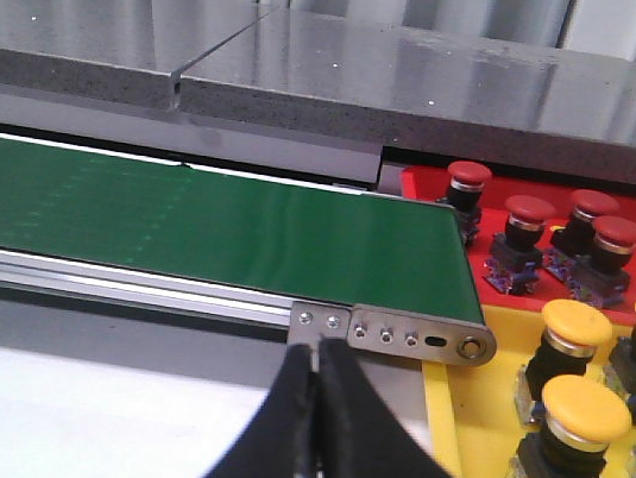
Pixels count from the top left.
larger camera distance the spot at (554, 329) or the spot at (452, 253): The spot at (452, 253)
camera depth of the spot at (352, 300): 13.0 inches
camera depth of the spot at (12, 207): 14.6 inches
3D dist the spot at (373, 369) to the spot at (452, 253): 3.6 inches
